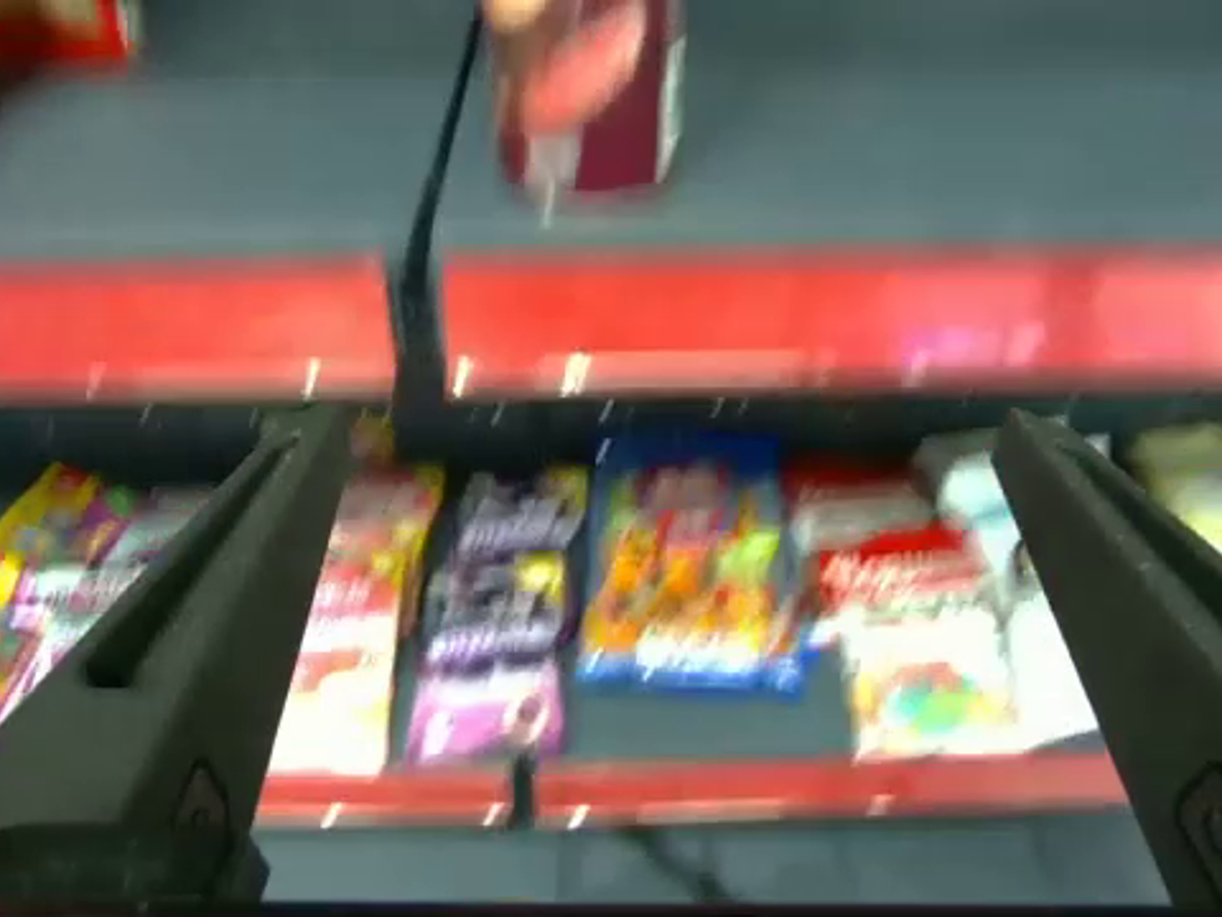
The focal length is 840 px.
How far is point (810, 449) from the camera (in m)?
0.750
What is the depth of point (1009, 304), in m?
0.269
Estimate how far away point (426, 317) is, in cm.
27.8
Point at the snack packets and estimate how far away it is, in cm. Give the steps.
Position in the image: (678, 574)
Edges: (591, 557), (792, 563)
Size in the image = sqrt((792 - 591)**2 + (563 - 557)**2) = 201 px
True size ~ 15.4 cm
Distance = focal length * true size / size in the image = 840 * 15.4 / 201 = 64.4 cm
